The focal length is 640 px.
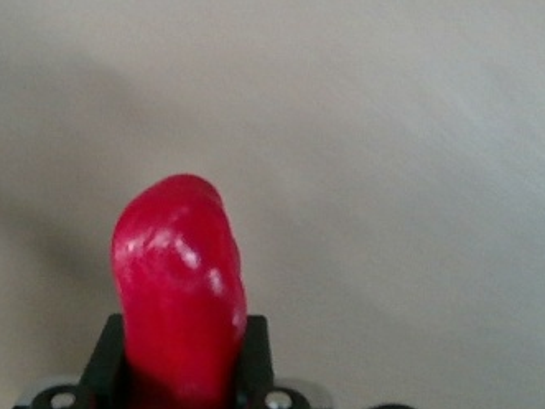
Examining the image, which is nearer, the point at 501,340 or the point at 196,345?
the point at 196,345

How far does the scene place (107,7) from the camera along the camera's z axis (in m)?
0.195

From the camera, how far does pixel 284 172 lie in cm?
21.9

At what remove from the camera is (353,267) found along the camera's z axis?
23.3cm

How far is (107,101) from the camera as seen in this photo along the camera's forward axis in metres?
0.205

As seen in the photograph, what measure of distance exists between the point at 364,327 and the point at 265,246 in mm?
48

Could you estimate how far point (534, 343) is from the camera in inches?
9.84

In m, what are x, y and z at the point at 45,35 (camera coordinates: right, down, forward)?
(-0.073, -0.054, 0.196)

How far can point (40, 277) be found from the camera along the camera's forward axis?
0.223 m

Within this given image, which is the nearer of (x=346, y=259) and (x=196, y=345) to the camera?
(x=196, y=345)

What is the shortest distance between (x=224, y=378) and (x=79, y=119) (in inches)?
4.35

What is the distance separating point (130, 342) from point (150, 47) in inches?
4.10

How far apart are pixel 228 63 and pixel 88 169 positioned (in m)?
0.059

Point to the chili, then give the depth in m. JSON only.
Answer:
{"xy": [177, 296], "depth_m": 0.125}

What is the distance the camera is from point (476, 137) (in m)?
0.222

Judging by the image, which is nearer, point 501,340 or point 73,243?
point 73,243

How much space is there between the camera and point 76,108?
0.672 ft

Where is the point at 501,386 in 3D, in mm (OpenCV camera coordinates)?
(85, 68, 254)
